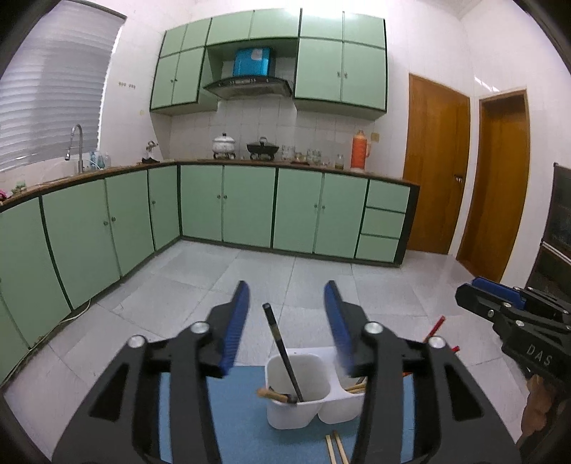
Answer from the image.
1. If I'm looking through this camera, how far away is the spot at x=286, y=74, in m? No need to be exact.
Approximately 1.86 metres.
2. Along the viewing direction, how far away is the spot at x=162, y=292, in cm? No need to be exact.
Approximately 122 centimetres.
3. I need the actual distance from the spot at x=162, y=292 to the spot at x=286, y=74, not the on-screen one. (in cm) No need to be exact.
Approximately 228 centimetres.
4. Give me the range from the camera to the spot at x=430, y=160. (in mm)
Approximately 1925 millimetres.
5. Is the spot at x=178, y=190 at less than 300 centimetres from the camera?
Yes.
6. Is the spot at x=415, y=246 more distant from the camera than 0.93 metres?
Yes.
